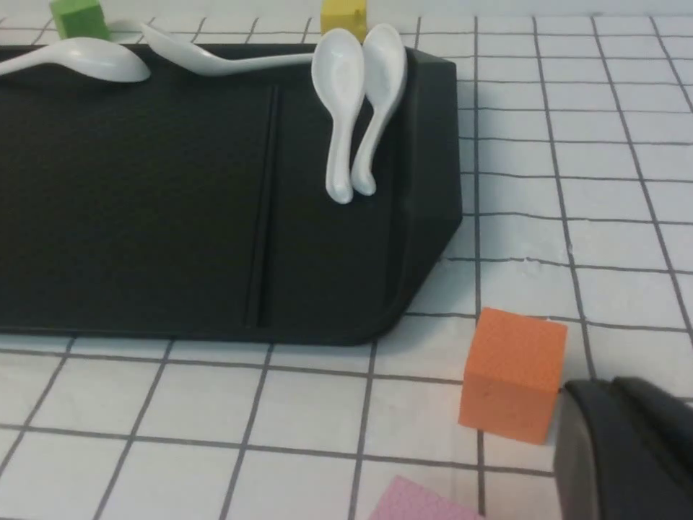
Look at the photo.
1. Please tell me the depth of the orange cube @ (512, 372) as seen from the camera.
9.3 inches.
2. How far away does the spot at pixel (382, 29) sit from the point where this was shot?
18.2 inches.
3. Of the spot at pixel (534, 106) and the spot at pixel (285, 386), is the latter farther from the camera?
Nope.
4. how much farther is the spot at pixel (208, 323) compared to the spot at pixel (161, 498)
2.5 inches.
